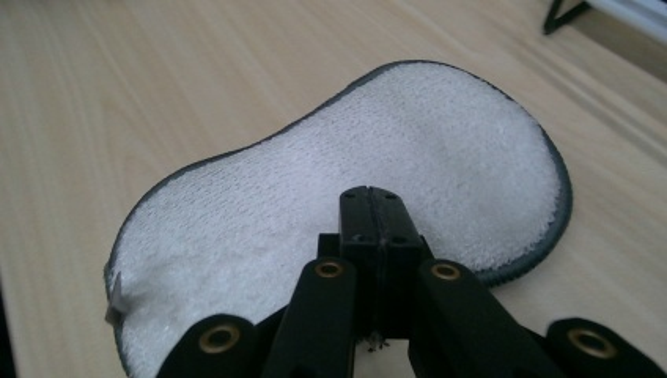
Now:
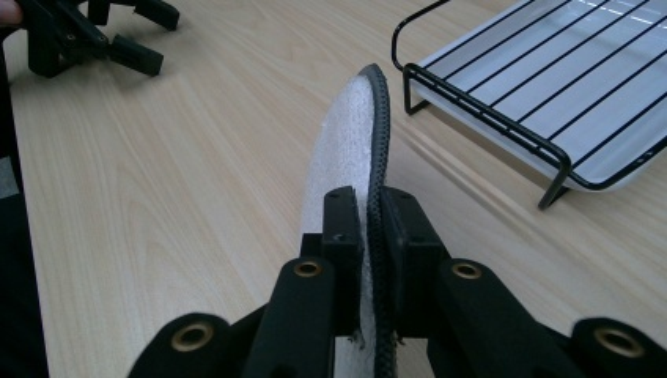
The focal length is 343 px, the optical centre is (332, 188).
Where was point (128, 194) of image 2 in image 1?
[122, 145]
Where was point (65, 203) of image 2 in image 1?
[33, 156]
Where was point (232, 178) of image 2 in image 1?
[275, 126]
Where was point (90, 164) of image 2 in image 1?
[65, 98]
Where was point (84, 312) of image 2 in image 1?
[71, 325]
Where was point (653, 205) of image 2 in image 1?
out of view
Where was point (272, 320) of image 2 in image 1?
on the gripper
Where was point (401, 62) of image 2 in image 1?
out of view
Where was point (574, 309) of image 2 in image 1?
out of view
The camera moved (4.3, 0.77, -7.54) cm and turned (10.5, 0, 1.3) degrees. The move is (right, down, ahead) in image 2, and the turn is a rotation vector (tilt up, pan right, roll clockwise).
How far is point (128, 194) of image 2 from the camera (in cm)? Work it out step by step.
In image 1: (122, 145)
Lens distortion: small
Corrected for the turn = (122, 145) rotated by (-10.5, 0, -1.3) degrees = (123, 213)
Parallax in y = 213 - 194 = 19 px
Pixels from centre = 213 - 188 = 25 px
Depth = (focal length * move down - pixels from centre * move ahead) / parallax = (343 * 0.77 - 25 * (-7.54)) / 19 = (264.11 - (-188.5)) / 19 = 452.61 / 19 = 23.8 cm
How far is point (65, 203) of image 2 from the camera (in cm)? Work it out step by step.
In image 1: (33, 156)
Lens distortion: small
Corrected for the turn = (33, 156) rotated by (-10.5, 0, -1.3) degrees = (33, 226)
Parallax in x = 33 - 65 = -32 px
Pixels from centre = 33 - 332 = -299 px
Depth = (focal length * move right - pixels from centre * move ahead) / parallax = (343 * 4.3 - (-299) * (-7.54)) / (-32) = (1474.9 - 2254.46) / (-32) = -779.56 / (-32) = 24.4 cm
